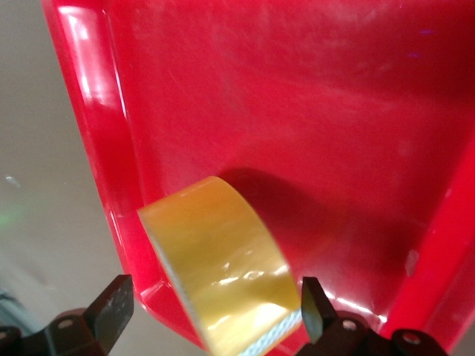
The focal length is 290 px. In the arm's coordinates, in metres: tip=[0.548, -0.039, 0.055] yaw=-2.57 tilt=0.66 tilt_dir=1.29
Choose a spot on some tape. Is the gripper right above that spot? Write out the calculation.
Tape: pixel (223, 259)
Spot straight below the gripper: (220, 283)
Offset right in the image ≈ 0.007 m
Offset up in the image ≈ 0.028 m
Image right, in the arm's axes = (cos(yaw), sin(yaw)) = (cos(-2.57), sin(-2.57)) = (-0.841, -0.541)
Image up, in the arm's axes = (-sin(yaw), cos(yaw)) = (0.541, -0.841)
Move = offset right × image right + offset up × image up = 0.007 × (-0.841, -0.541) + 0.028 × (0.541, -0.841) = (0.009, -0.027) m
New position = tip + move = (0.548, -0.039) + (0.009, -0.027) = (0.557, -0.066) m
Length of the move = √(0.009² + (-0.027)²) = 0.028 m
Lined up (within 0.02 m)? 0.028 ≥ 0.02, so no
